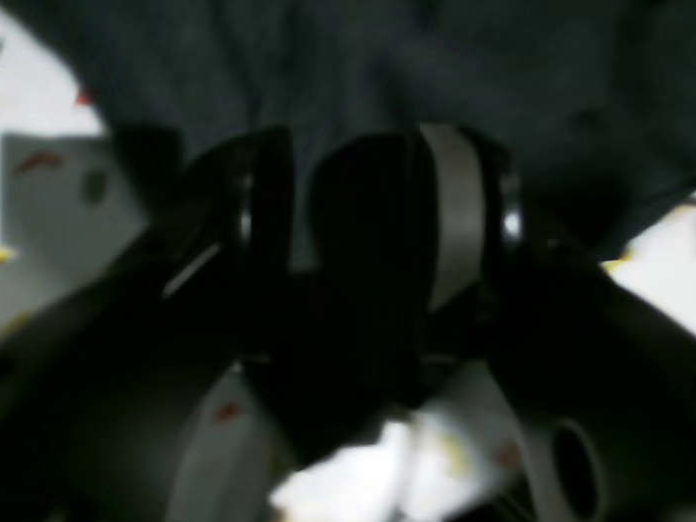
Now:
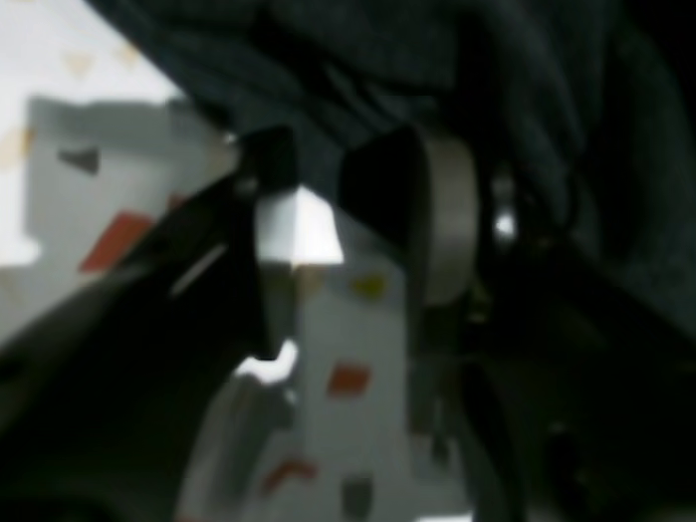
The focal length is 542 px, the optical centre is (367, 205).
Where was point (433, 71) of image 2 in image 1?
out of view
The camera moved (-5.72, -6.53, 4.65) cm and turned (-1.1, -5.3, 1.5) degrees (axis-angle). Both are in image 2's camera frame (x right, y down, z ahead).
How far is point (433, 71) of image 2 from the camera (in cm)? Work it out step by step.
Same point in image 1: out of view, so can't triangulate
Depth ~ 11.1 cm
